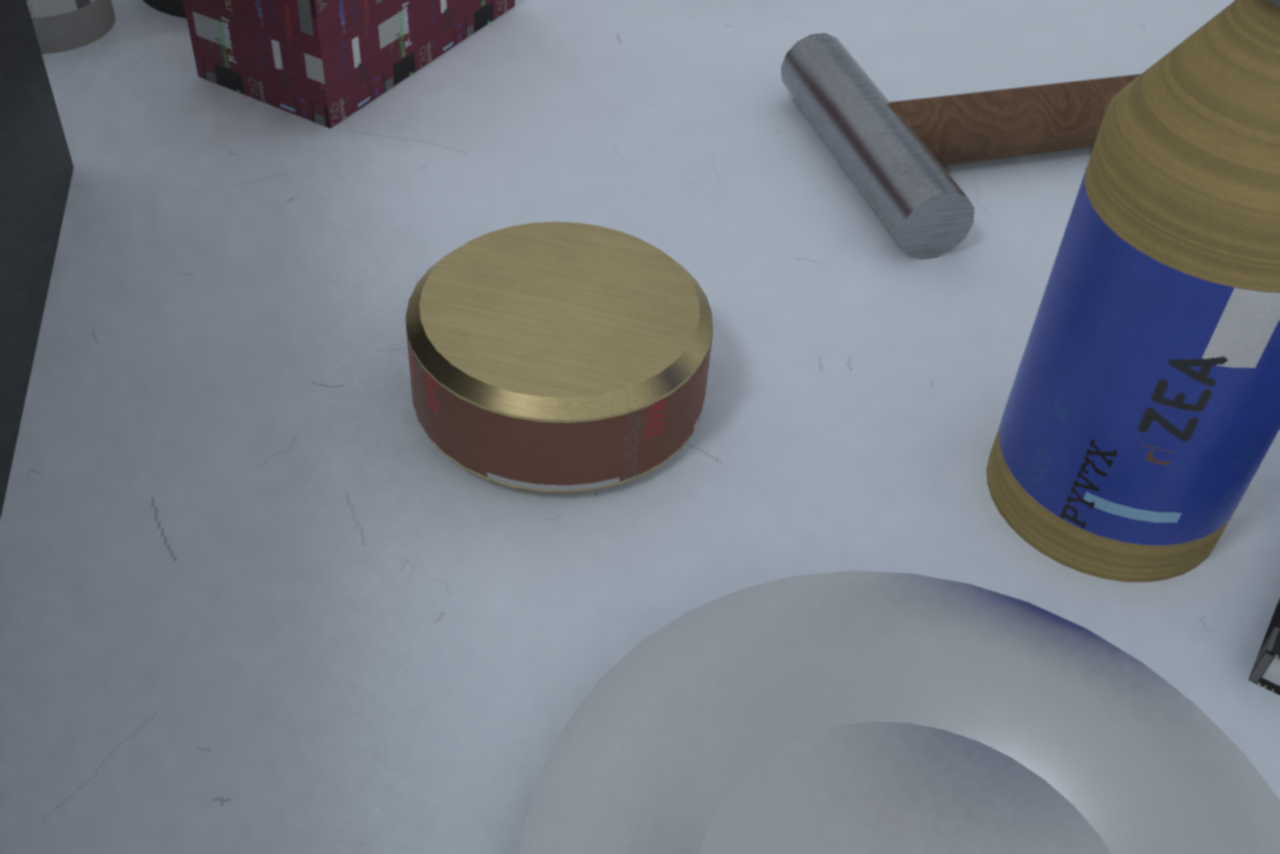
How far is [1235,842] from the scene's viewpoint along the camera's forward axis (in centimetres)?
27.9

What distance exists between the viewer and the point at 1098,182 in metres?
0.297

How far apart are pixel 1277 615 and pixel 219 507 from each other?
0.897 ft

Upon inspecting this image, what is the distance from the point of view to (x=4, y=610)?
32.1 centimetres

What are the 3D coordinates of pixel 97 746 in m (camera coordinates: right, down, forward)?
(-0.122, 0.072, 0.295)

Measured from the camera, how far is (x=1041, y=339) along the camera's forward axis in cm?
33.0

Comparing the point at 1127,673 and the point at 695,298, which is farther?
the point at 695,298

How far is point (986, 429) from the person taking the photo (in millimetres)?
386

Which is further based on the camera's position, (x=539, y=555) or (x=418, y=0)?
(x=418, y=0)

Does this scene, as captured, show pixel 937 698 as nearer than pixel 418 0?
Yes

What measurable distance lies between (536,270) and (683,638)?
0.120 m

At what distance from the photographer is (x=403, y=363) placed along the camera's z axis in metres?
0.393

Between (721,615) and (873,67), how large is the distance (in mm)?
307

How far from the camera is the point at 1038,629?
31.6cm

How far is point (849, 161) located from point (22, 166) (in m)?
0.268

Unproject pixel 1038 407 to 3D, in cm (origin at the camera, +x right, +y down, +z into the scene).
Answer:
(10.1, -0.5, 33.4)

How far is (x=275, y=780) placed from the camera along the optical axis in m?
0.291
